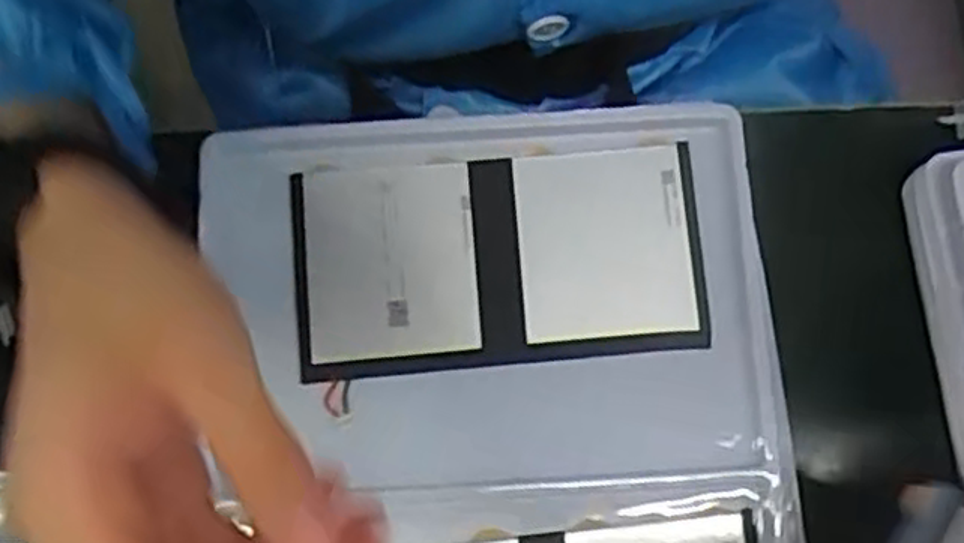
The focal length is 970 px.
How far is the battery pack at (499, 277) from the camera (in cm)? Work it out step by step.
Edges: (295, 296), (701, 261)
Real span ≈ 17.7 cm
Span in the image = sqrt((701 - 295)^2 + (296 - 261)^2) = 408 px
Depth = focal length * real span / span in the image = 970 * 17.7 / 408 = 42.1 cm
